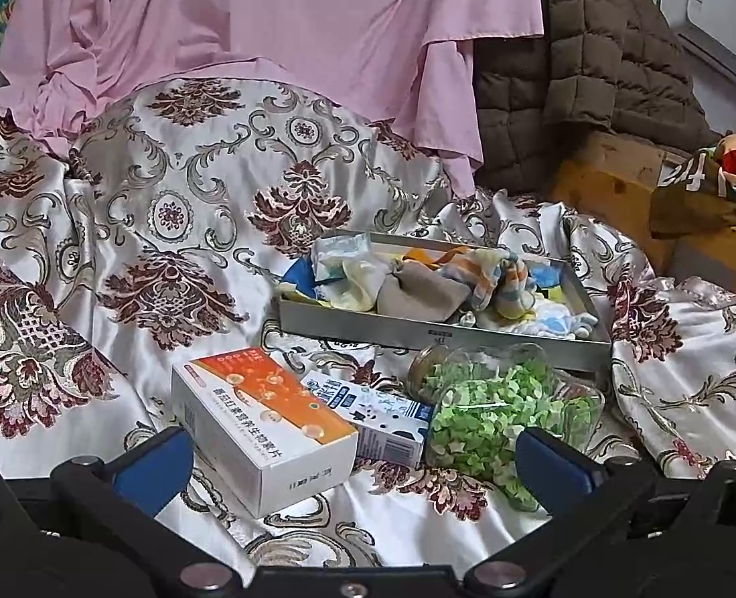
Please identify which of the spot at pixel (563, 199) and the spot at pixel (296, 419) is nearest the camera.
The spot at pixel (296, 419).
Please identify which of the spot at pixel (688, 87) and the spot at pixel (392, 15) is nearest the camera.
The spot at pixel (688, 87).
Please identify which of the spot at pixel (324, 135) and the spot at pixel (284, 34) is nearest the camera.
The spot at pixel (324, 135).
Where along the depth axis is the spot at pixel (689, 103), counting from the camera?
36.2 in.
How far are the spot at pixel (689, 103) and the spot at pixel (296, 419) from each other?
44.3 in.
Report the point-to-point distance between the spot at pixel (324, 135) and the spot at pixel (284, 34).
17.6 in.
